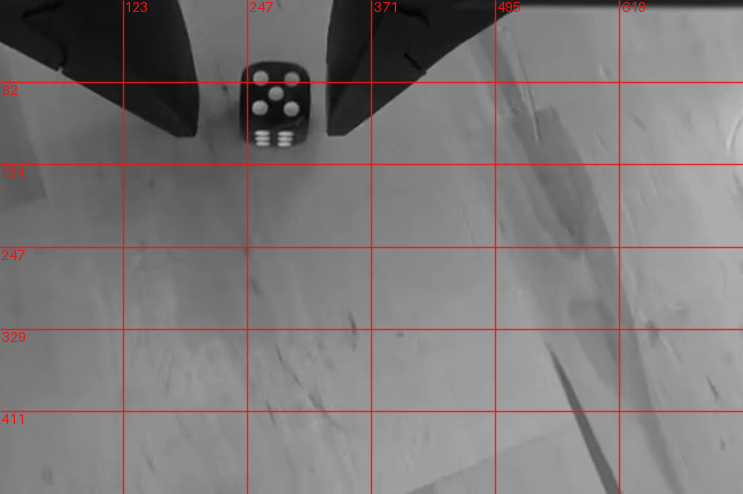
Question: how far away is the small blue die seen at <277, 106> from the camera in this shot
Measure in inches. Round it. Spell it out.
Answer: four inches

